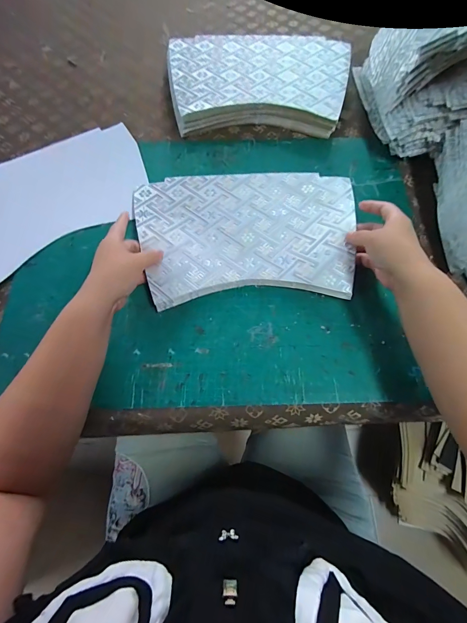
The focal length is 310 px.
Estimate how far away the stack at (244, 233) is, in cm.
44.5
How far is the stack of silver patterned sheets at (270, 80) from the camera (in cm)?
55.8
